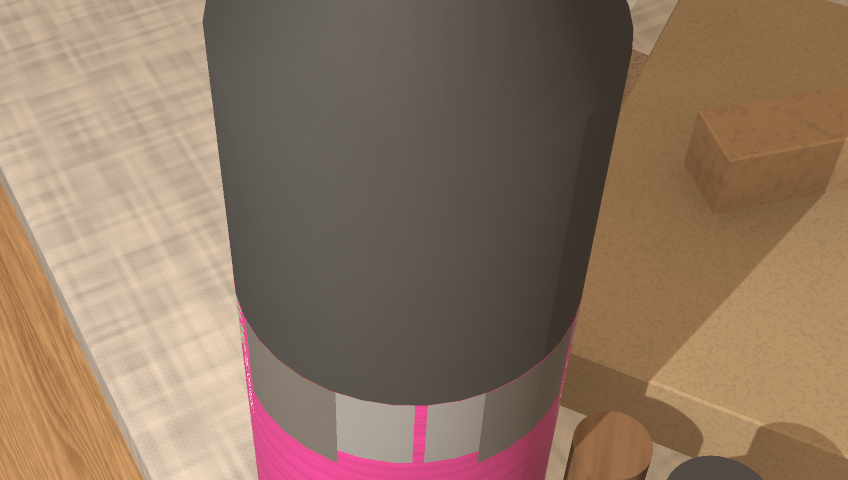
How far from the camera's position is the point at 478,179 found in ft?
0.762

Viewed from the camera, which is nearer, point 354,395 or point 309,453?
point 354,395

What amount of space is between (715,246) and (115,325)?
9.13 inches

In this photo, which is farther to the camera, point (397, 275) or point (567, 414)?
point (567, 414)

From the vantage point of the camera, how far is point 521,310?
27.1cm

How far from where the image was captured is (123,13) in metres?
0.619

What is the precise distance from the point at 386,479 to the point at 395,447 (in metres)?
0.015

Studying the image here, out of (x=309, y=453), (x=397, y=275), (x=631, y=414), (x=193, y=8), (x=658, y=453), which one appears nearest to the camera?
(x=397, y=275)

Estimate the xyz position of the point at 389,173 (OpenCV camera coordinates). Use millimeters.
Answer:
(-6, -12, 230)

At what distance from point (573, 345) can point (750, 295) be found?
6.5cm

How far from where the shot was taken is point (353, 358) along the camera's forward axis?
0.902 feet

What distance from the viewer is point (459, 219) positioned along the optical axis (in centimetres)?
24.0

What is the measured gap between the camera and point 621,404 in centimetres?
40.4

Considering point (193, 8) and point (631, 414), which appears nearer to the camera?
point (631, 414)

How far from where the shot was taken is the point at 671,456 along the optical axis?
460 mm

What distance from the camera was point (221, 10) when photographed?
243 millimetres

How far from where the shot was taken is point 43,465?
1.170 meters

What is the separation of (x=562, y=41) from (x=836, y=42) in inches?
12.25

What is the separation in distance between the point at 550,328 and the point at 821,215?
7.50 inches

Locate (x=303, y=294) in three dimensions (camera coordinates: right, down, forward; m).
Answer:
(-0.026, 0.012, 0.266)

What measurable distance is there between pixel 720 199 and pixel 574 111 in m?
0.211

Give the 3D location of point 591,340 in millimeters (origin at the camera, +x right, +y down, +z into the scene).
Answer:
(54, 32, 399)

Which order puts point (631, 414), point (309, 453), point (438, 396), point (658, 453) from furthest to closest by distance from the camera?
point (658, 453) → point (631, 414) → point (309, 453) → point (438, 396)
